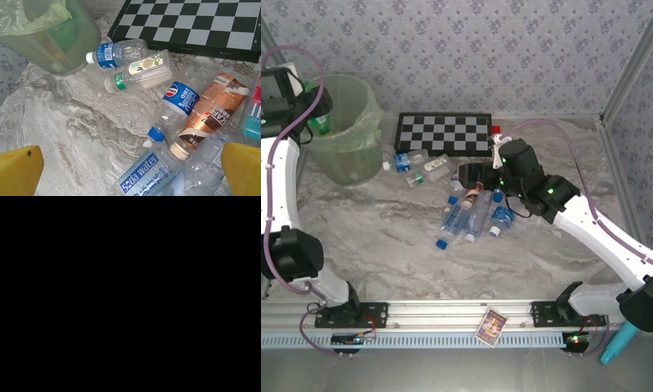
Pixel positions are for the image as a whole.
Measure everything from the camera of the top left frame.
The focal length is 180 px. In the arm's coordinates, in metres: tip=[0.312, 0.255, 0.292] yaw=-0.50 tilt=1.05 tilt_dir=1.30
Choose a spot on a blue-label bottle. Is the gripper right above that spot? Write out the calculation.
Blue-label bottle: pixel (178, 100)
Going straight down, the gripper lands at: (188, 181)
Gap right in the image: about 0.007 m (as if seen from straight overhead; perspective puts the point's pixel left of the landing spot)
Gap up in the image: about 0.128 m
Image right, in the arm's axes = (cos(yaw), sin(yaw)) = (cos(-0.50), sin(-0.50)) = (0.878, -0.479)
Image up, in the arm's axes = (-sin(yaw), cos(yaw)) = (0.479, 0.878)
Move = gap right * image right + gap up * image up = 0.007 * (0.878, -0.479) + 0.128 * (0.479, 0.878) = (0.067, 0.109) m
Target = tip + move = (0.312, 0.255) + (0.067, 0.109) = (0.379, 0.364) m
Distance to move = sqrt(0.067^2 + 0.109^2) = 0.128 m
Lined up (within 0.02 m)? 0.128 >= 0.02, so no
